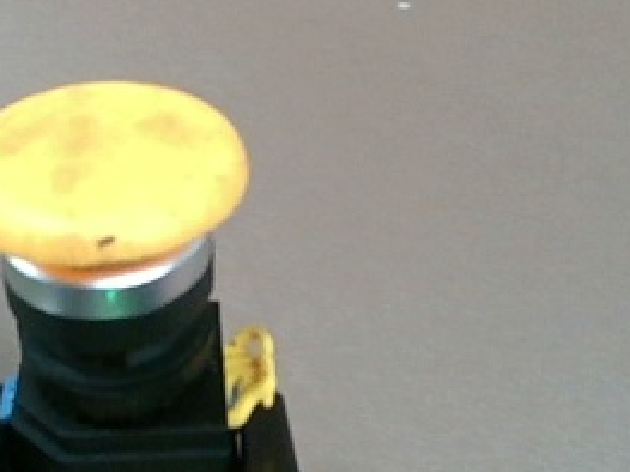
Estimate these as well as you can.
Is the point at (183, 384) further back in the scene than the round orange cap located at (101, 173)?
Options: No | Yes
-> Yes
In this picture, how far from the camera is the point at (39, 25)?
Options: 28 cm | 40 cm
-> 28 cm
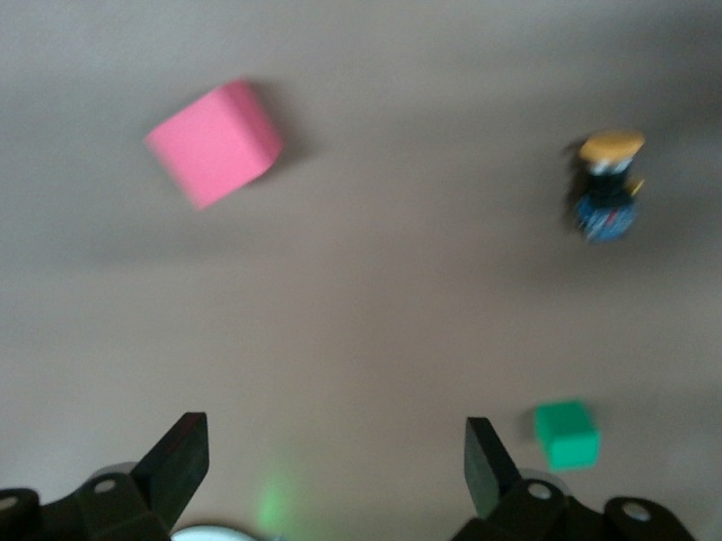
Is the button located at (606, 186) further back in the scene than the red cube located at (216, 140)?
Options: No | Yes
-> Yes
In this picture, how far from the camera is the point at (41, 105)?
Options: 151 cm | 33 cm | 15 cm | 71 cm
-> 33 cm
